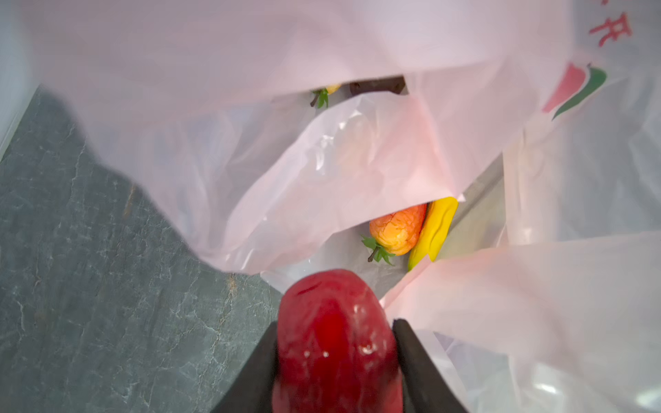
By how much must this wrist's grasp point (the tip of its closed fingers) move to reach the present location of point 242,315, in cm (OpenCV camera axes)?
(-11.6, 8.3, 20.4)

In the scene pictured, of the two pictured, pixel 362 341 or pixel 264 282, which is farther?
pixel 264 282

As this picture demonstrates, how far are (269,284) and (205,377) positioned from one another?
14.8 cm

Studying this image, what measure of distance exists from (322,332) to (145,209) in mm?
346

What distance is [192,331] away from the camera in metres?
0.305

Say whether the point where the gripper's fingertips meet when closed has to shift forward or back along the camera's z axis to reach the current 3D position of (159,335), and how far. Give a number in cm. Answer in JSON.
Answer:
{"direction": "forward", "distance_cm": 21.5}

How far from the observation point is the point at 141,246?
30.9cm

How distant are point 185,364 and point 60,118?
0.354 metres

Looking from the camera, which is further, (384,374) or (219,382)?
(219,382)

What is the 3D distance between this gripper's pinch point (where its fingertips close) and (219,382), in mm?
307

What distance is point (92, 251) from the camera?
315 mm

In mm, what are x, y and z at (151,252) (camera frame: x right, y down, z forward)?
(-243, 60, 308)

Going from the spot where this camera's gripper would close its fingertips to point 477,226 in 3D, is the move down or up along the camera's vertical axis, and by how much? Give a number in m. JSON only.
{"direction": "up", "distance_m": 0.026}

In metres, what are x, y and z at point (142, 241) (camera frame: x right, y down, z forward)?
(-0.256, 0.047, 0.308)

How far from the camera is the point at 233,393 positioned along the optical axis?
5.6 cm

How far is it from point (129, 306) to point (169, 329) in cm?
6.2

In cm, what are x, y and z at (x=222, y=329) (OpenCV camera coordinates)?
(-14.4, 15.3, 30.1)

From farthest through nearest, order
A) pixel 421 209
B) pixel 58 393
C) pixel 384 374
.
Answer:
pixel 58 393 → pixel 421 209 → pixel 384 374

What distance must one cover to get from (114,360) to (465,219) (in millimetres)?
491

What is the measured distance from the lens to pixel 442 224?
245mm

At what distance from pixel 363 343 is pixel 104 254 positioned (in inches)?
15.95

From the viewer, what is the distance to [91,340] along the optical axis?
0.319 metres

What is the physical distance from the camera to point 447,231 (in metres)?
0.251

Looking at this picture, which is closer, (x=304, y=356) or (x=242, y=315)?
(x=304, y=356)

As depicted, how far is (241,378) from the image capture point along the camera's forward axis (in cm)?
6.1

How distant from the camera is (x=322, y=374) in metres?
0.062

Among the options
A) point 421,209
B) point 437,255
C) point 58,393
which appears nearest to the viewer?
point 421,209
